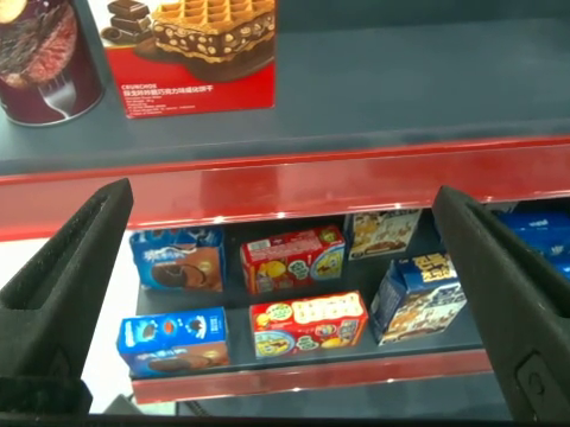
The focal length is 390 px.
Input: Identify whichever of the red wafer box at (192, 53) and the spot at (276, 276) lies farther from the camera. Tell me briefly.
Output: Probably the spot at (276, 276).
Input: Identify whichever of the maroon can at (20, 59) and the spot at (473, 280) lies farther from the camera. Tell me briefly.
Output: Probably the maroon can at (20, 59).
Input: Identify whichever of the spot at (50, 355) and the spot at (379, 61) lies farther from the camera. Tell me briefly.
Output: Probably the spot at (379, 61).
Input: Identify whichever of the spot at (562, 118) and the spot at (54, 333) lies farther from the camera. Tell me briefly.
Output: Probably the spot at (562, 118).
